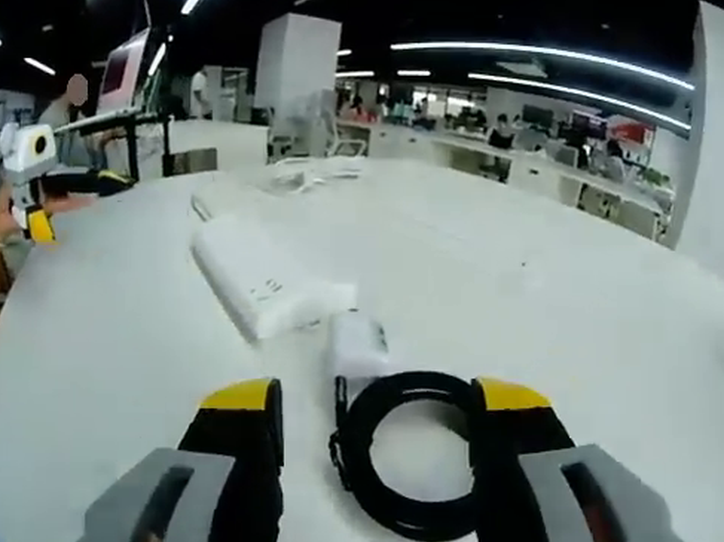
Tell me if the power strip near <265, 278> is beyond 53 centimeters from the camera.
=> no
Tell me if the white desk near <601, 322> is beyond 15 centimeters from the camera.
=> yes
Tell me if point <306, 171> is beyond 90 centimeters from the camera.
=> no
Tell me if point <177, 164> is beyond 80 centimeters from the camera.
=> yes
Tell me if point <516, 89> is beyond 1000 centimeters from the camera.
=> no
